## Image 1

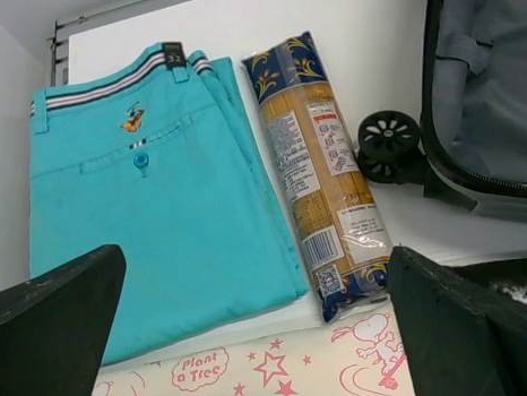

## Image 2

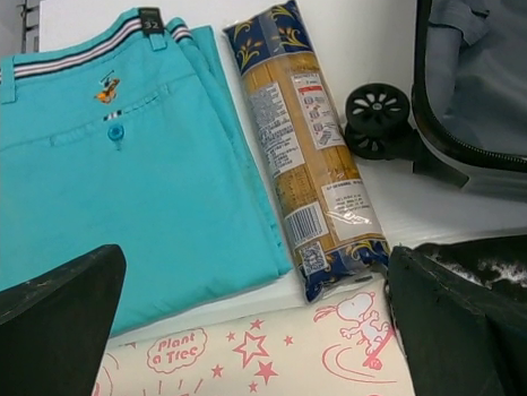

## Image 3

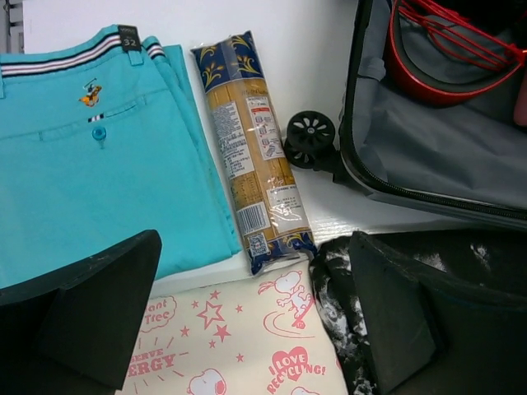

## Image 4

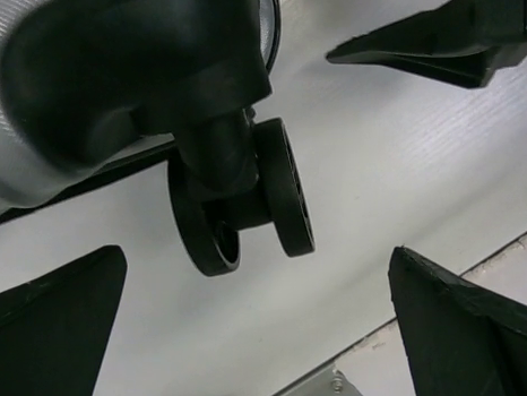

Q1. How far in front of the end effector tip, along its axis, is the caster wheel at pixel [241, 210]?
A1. Looks like 0.031 metres.

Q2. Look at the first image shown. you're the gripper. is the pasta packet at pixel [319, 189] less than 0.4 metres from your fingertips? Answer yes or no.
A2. yes

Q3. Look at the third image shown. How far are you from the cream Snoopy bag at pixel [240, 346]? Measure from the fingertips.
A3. The cream Snoopy bag at pixel [240, 346] is 0.193 metres away.

